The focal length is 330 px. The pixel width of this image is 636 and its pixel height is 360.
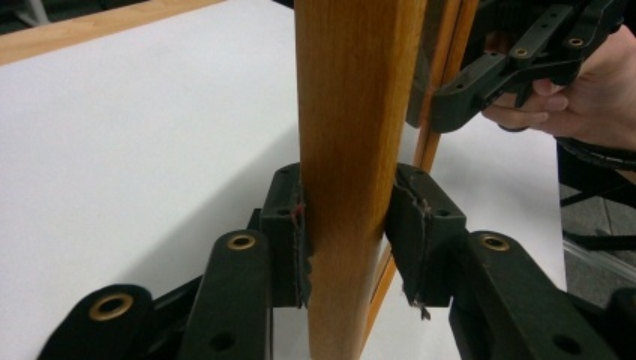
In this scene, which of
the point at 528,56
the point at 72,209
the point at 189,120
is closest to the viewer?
the point at 528,56

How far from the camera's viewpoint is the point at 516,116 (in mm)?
224

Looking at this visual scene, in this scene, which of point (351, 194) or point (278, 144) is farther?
point (278, 144)

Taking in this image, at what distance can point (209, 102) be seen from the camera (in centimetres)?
31.1

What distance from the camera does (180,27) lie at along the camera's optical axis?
0.403 m

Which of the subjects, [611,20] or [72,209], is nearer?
[611,20]

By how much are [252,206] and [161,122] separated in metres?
0.118

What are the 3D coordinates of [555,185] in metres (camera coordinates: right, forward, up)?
(0.251, 0.337, -0.006)

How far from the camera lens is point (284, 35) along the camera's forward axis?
44.8cm

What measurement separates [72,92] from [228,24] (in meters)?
0.223

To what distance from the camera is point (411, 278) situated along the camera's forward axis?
7.9 centimetres

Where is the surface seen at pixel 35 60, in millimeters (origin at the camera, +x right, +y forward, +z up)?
(-265, 304, 112)

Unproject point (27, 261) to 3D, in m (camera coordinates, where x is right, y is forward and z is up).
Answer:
(-0.162, 0.180, -0.046)

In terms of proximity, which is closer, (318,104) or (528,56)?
(318,104)

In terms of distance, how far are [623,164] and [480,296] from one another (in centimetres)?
26.7

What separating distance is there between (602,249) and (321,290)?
5.063 ft

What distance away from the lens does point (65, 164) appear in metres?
0.230

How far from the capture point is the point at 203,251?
207 millimetres

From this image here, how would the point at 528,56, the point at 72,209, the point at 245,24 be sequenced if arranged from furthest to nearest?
the point at 245,24, the point at 72,209, the point at 528,56

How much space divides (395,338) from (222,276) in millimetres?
167

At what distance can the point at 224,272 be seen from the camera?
0.202 ft

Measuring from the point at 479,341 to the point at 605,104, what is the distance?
22.9cm

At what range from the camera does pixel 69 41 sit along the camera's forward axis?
0.356 m
